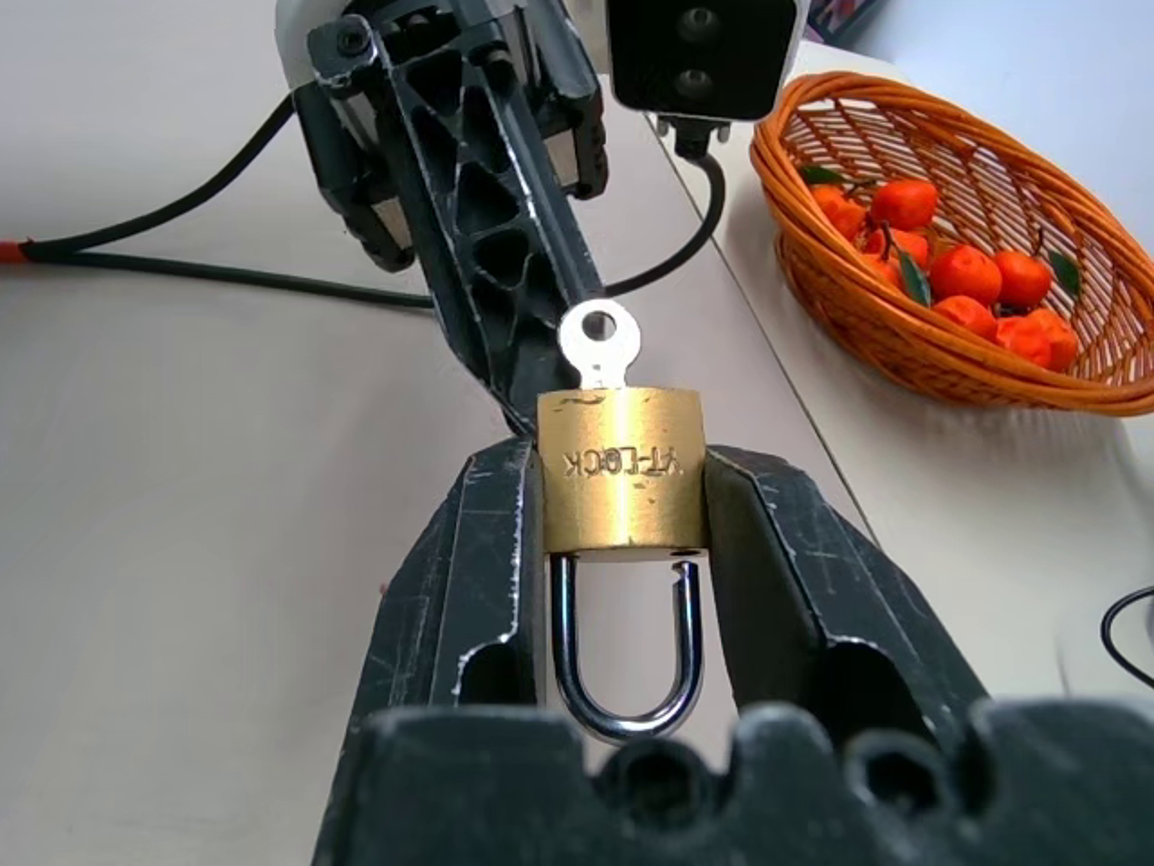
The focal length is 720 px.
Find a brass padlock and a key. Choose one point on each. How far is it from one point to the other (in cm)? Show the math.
Brass padlock: pixel (619, 464), depth ≈ 9.4 cm
Key: pixel (599, 345), depth ≈ 10.5 cm
Offset in the image plane ≈ 1.7 cm
Depth offset = 10.5 - 9.4 = 1.1 cm
Straight-line distance = √(offset in the image plane² + depth offset²) = √(1.7² + 1.1²) = 2.0 cm
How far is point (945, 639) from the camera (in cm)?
6.3
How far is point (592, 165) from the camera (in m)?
0.15
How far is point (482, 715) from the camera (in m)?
0.05
